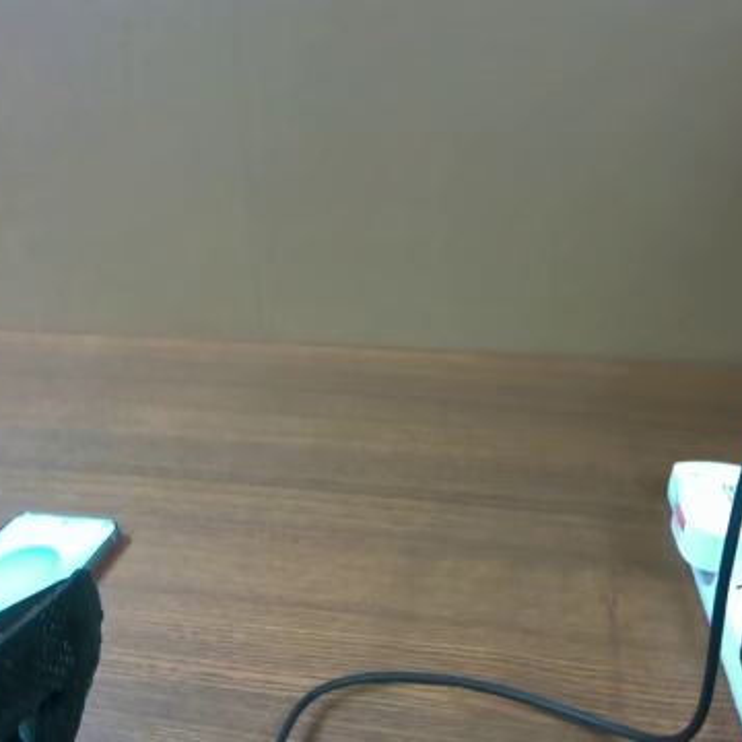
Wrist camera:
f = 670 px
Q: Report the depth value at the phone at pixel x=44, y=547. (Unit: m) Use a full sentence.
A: The phone at pixel x=44, y=547 is at a depth of 0.374 metres.
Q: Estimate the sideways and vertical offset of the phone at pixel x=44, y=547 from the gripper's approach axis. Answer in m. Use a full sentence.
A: It's 0.216 metres left and 0.175 metres down in the gripper's frame.
